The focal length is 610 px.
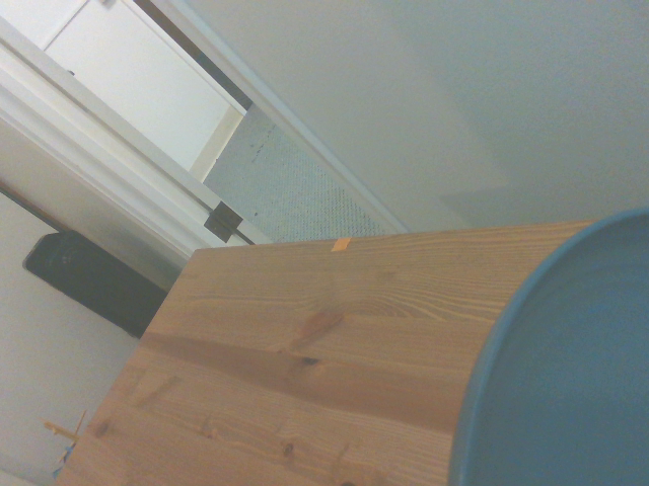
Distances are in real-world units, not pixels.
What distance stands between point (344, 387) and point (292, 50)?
563 mm

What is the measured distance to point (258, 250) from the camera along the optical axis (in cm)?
73.1

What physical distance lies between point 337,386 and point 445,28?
1.495 ft

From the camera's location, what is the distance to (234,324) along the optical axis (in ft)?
2.179

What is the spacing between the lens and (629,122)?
2.378 feet

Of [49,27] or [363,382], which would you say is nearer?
[363,382]

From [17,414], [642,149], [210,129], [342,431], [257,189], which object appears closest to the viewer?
[342,431]

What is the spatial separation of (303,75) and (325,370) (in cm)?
54.6

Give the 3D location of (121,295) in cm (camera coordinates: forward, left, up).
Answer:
(210.2, 68.4, -15.2)

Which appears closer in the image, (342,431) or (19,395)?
(342,431)

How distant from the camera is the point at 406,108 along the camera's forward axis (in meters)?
0.884

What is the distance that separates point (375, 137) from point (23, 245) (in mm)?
1730

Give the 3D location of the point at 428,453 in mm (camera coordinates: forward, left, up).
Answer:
(397, -69, -131)

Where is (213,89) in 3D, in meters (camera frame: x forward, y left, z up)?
(3.582, 0.631, 0.940)

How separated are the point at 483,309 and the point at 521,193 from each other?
1.800 feet

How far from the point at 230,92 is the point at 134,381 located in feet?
10.333

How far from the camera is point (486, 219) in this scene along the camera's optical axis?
3.417 ft

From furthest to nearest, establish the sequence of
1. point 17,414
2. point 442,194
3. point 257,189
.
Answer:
point 257,189 > point 17,414 > point 442,194

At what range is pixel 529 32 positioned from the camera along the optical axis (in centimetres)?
67.7

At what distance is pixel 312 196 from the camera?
2402 millimetres

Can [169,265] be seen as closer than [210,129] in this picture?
Yes

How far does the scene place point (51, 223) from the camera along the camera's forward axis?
2333 mm

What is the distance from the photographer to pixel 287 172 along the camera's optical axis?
2.702m
